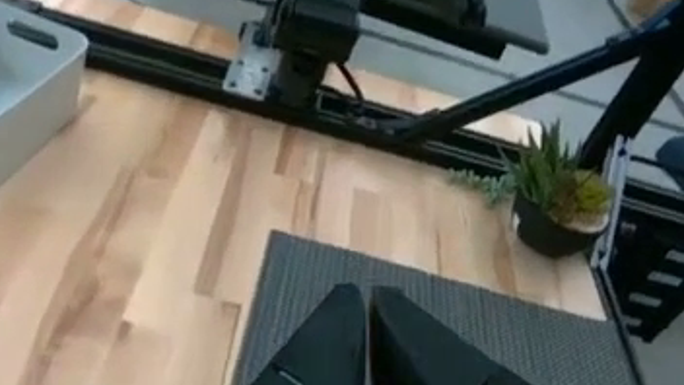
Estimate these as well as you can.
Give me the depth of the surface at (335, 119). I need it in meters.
Approx. 0.739 meters.
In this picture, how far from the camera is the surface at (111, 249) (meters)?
Approx. 0.522 meters.
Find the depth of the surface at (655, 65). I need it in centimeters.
Approx. 67.6 centimeters.
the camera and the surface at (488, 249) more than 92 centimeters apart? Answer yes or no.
No.
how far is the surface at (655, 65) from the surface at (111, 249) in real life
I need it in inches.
Approx. 22.6 inches.
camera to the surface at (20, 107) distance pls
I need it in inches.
Approx. 20.3 inches.
